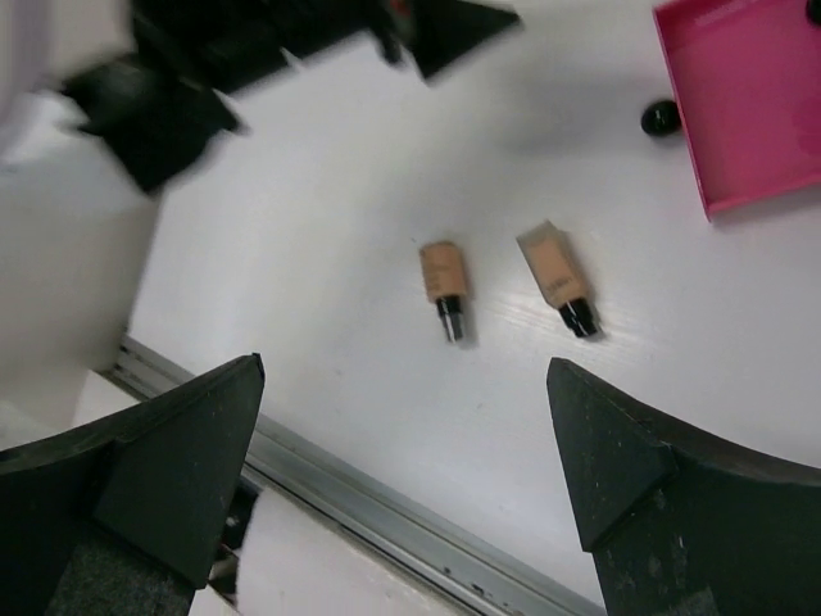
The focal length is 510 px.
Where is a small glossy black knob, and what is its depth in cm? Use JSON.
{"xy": [660, 118], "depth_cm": 37.8}
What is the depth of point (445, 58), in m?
0.36
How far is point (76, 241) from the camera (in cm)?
69.4
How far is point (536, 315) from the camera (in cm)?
43.7
